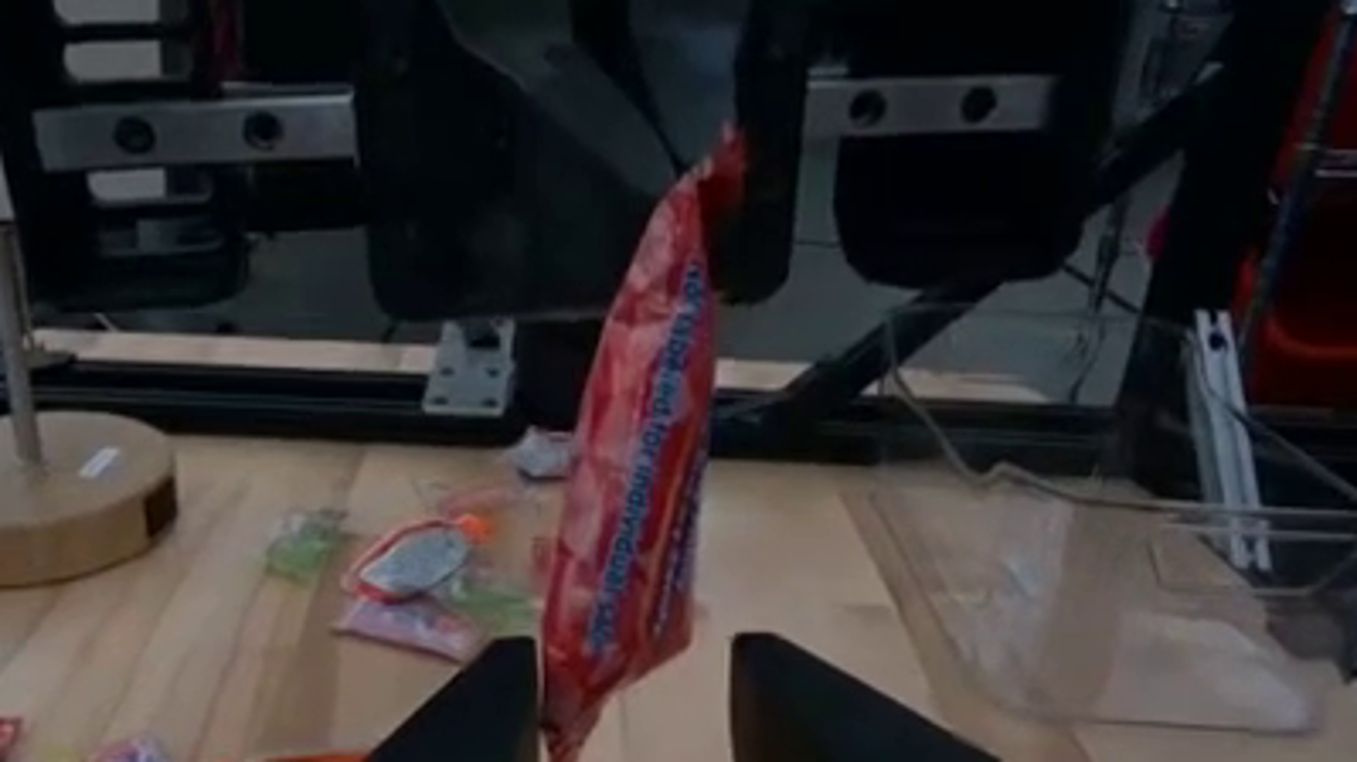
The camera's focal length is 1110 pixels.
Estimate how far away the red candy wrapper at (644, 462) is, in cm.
10.2
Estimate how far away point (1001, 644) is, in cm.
46.1
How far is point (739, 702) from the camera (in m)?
0.103
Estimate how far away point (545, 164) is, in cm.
13.6
